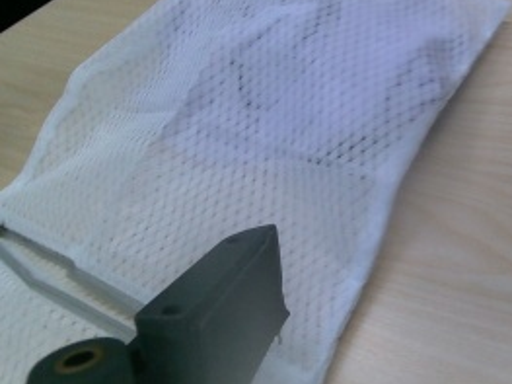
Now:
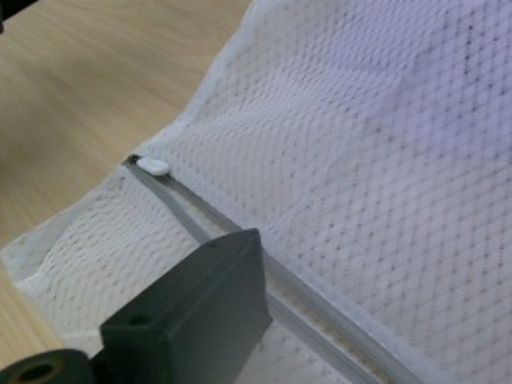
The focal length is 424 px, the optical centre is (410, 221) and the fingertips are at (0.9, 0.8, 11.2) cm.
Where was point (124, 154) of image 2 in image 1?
out of view
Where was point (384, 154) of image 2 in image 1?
[168, 170]
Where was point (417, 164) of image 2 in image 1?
[196, 172]
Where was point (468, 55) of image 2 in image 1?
[231, 84]
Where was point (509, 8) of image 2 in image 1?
[257, 44]
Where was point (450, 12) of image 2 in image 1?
[215, 54]
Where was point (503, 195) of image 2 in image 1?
[261, 183]
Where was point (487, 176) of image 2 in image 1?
[249, 171]
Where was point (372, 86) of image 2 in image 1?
[163, 120]
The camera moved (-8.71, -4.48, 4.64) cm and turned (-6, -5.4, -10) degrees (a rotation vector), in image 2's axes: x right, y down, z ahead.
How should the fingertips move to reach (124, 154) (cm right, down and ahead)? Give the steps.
In image 1: out of view, so can't triangulate
Estimated depth ≈ 26.0 cm
Right of the camera ≈ -17.8 cm
Down from the camera ≈ -4.1 cm
From the fingertips = (right, down, depth) - fingertips = (-17.8, -4.1, 26.0) - (0.9, 0.8, 11.2) = (-18.7, -4.9, 14.8) cm
Between the fingers? no
